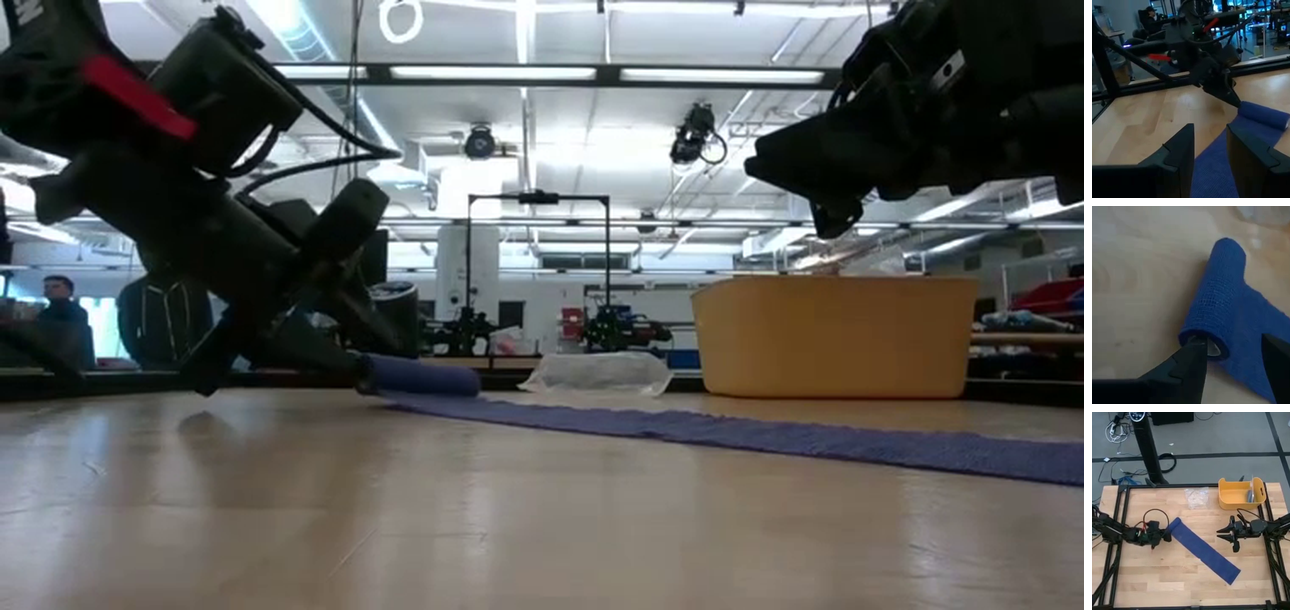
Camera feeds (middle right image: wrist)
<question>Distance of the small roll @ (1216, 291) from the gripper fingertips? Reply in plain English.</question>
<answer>From the end effector fingertips to the small roll @ (1216, 291) it is 3.9 centimetres.</answer>
